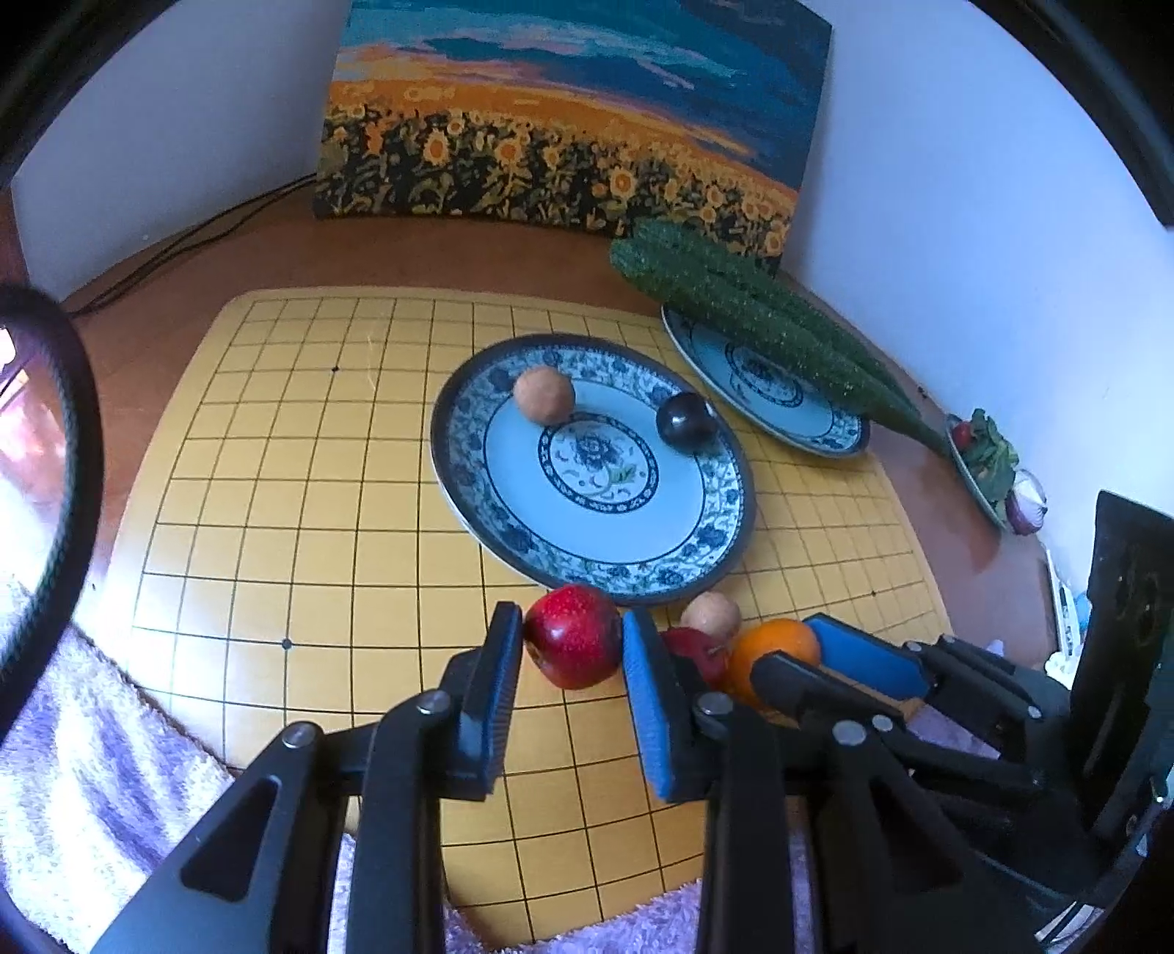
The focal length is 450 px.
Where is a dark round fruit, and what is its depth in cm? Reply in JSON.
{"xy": [687, 425], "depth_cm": 20.3}
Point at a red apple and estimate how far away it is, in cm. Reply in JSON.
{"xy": [572, 627], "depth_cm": 11.7}
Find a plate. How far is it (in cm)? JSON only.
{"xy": [588, 498], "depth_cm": 18.7}
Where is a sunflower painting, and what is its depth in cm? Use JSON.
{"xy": [577, 114], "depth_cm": 28.7}
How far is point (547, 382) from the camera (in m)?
0.185
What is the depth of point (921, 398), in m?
0.434
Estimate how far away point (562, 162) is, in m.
0.316
